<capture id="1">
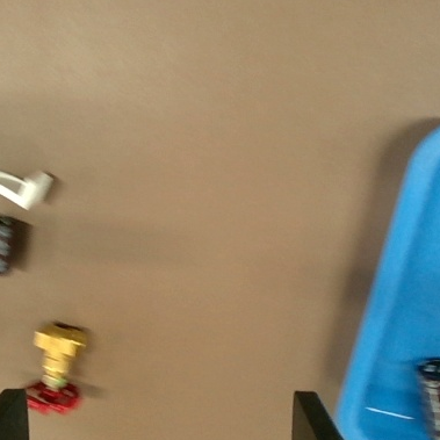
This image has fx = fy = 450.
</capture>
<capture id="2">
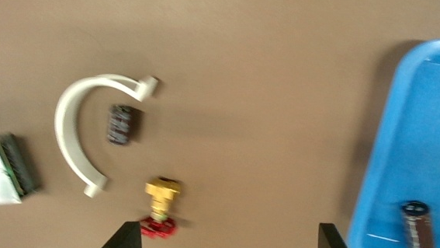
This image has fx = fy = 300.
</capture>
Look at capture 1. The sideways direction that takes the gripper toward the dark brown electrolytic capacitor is right.
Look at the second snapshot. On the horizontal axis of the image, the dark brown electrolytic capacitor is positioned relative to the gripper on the right.
